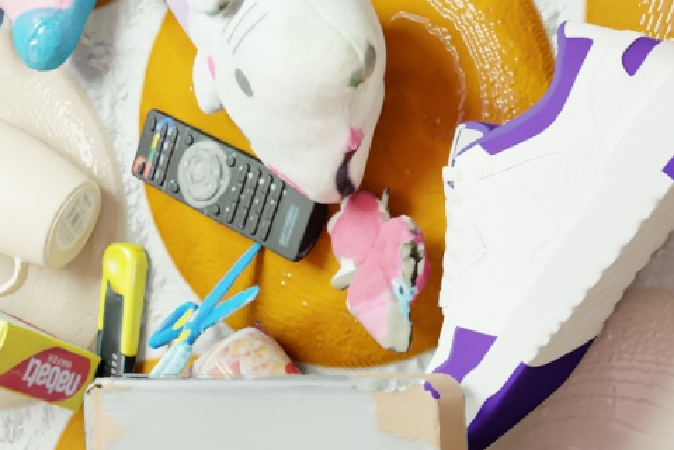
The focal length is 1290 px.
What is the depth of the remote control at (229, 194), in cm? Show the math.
Edge pixels: (140, 137), (319, 235)
Real span across the line of sight ≈ 12.2 cm
Span in pixels = √((319 - 140)² + (235 - 137)²) = 204 px
Distance from the camera = focal length × real span / span in pixels = 1290 × 12.2 / 204 = 77.1 cm
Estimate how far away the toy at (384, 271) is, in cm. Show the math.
Edge pixels: (374, 195), (384, 347)
Real span across the line of sight ≈ 8.3 cm
Span in pixels = √((384 - 374)² + (347 - 195)²) = 152 px
Distance from the camera = focal length × real span / span in pixels = 1290 × 8.3 / 152 = 70.4 cm
